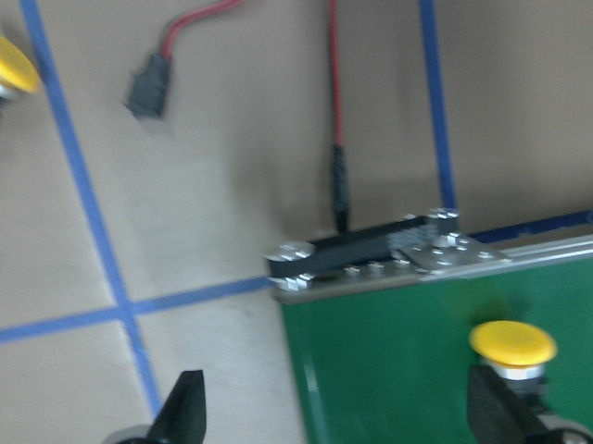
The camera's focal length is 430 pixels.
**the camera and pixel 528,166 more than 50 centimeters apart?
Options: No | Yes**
No

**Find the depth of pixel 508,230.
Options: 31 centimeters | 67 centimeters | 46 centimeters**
31 centimeters

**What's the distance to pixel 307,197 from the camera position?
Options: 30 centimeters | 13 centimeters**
30 centimeters

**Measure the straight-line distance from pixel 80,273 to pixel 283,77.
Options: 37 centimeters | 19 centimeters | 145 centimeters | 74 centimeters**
19 centimeters

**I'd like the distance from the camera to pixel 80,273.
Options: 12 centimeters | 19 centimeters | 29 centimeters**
29 centimeters

